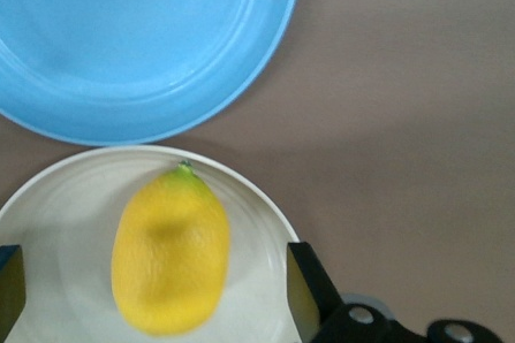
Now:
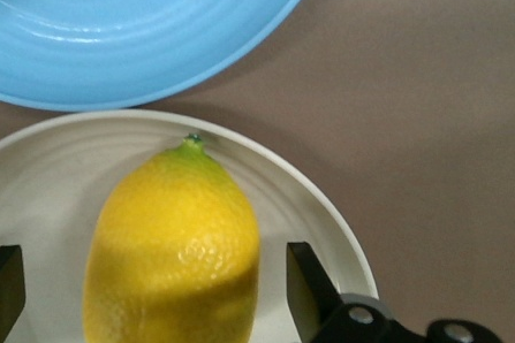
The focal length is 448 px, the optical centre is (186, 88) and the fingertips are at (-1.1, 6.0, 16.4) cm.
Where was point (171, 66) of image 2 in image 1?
[171, 114]
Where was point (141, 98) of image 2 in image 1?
[150, 137]
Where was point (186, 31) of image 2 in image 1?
[182, 90]
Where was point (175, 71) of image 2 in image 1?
[174, 119]
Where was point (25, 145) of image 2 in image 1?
[69, 168]
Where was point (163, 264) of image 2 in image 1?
[167, 249]
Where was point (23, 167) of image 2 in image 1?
[64, 181]
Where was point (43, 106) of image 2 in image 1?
[81, 142]
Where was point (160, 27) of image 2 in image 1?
[164, 85]
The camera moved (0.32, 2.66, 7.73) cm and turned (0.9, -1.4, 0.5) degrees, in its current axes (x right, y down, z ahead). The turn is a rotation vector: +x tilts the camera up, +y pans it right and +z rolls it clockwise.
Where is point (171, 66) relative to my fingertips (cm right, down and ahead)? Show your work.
In image 1: (171, 114)
Lens distortion: small
Without the rotation = (171, 114) rotated by (-0.9, 1.4, -0.5) degrees = (182, 121)
Parallax in y = 121 - 66 = 55 px
Pixels from centre = 121 - 88 = 33 px
Depth = (focal length * move down - pixels from centre * move ahead) / parallax = (448 * 2.66 - 33 * 7.73) / 55 = (1191.68 - 255.09) / 55 = 936.59 / 55 = 17.0 cm
Right of the camera = (x - centre x) * depth / focal length = (171 - 186) * 17.0 / 448 = -0.6 cm
Down from the camera = (y - centre y) * depth / focal length = (66 - 88) * 17.0 / 448 = -0.8 cm
Offset = (right, down, depth) - fingertips = (-0.6, -0.8, 17.0) - (-1.1, 6.0, 16.4) = (0.5, -6.8, 0.6) cm
Between the fingers? no
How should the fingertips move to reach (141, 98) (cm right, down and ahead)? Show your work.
In image 1: (150, 137)
Lens distortion: small
Without the rotation = (150, 137) rotated by (-0.9, 1.4, -0.5) degrees = (161, 144)
Parallax in y = 144 - 98 = 46 px
Pixels from centre = 144 - 88 = 56 px
Depth = (focal length * move down - pixels from centre * move ahead) / parallax = (448 * 2.66 - 56 * 7.73) / 46 = (1191.68 - 432.88) / 46 = 758.8 / 46 = 16.5 cm
Right of the camera = (x - centre x) * depth / focal length = (141 - 186) * 16.5 / 448 = -1.7 cm
Down from the camera = (y - centre y) * depth / focal length = (98 - 88) * 16.5 / 448 = 0.4 cm
Offset = (right, down, depth) - fingertips = (-1.7, 0.4, 16.5) - (-1.1, 6.0, 16.4) = (-0.6, -5.6, 0.1) cm
Between the fingers? no
